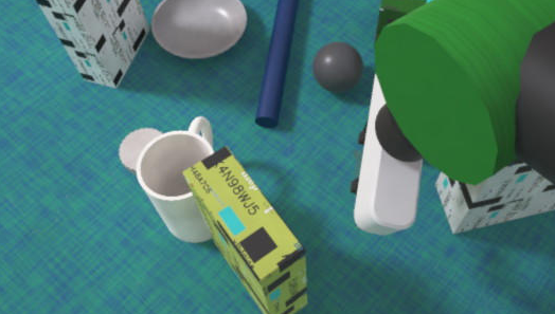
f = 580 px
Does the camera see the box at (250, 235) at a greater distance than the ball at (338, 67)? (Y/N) N
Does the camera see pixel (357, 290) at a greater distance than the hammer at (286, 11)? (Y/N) N
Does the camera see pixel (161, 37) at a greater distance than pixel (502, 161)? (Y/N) Y
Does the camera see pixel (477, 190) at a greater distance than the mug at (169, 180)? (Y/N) N
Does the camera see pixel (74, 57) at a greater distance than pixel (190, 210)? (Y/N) Y
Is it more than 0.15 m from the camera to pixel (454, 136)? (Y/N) Y
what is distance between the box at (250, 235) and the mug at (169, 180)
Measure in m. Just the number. 0.193
